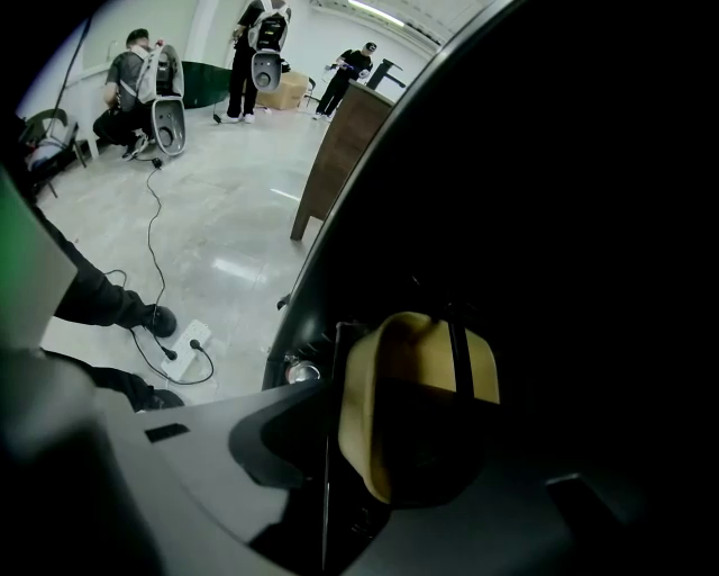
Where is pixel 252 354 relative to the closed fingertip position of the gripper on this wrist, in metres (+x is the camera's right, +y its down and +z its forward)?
(-0.414, 0.171, 0.481)

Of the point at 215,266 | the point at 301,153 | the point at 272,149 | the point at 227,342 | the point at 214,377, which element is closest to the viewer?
the point at 214,377

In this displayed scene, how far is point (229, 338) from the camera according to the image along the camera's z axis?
56.6 centimetres

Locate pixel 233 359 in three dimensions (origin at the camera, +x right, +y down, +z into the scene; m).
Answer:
(-0.482, 0.235, 0.543)

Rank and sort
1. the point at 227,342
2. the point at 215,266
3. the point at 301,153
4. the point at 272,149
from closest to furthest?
the point at 227,342 → the point at 215,266 → the point at 272,149 → the point at 301,153

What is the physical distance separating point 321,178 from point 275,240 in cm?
42.2

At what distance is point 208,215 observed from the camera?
2.258 feet

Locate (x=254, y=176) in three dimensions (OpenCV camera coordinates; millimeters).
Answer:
(-752, -872, 955)

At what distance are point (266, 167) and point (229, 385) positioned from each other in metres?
1.482

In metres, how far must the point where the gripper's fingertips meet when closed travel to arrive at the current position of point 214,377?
0.688

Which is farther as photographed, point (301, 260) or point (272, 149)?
point (272, 149)

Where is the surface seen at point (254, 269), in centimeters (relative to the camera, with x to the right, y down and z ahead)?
(-49.7, -13.4, 72.8)

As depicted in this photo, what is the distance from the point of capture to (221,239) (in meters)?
0.691

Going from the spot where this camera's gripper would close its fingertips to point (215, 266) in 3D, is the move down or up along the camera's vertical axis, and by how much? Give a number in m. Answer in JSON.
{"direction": "up", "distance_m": 0.197}

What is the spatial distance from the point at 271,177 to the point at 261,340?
3.846 ft

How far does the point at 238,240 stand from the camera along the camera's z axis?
0.738 metres

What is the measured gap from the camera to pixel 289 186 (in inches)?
42.51

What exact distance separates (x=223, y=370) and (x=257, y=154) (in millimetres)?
1623

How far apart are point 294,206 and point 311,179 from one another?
48.5 cm

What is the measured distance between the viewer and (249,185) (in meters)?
0.906

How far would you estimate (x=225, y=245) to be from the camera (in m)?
0.690

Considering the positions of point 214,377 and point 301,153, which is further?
point 301,153

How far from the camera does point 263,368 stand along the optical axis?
1.929ft

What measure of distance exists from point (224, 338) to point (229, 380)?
0.165 metres

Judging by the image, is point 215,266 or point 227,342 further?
point 215,266

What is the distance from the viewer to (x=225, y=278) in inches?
25.19
